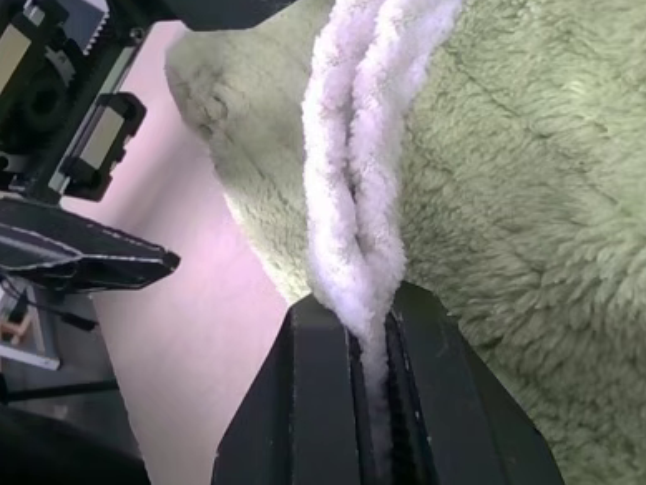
please estimate depth for the spot at [323, 342]
~0.073 meters
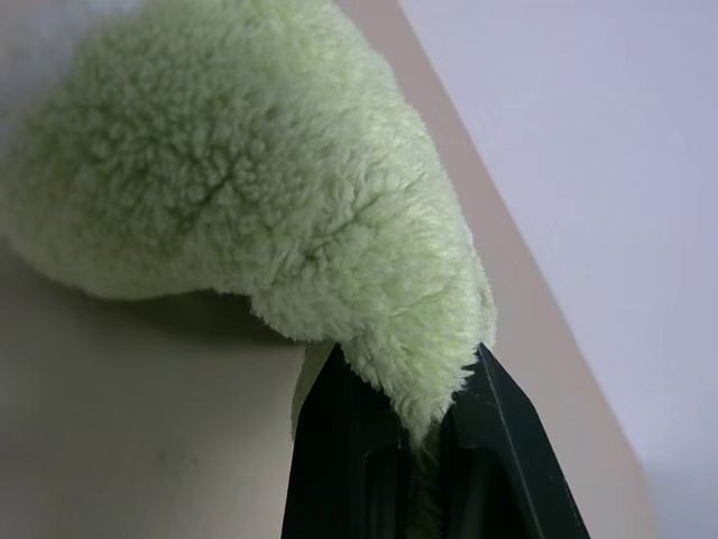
please estimate depth for the spot at [434, 414]
~0.062 meters
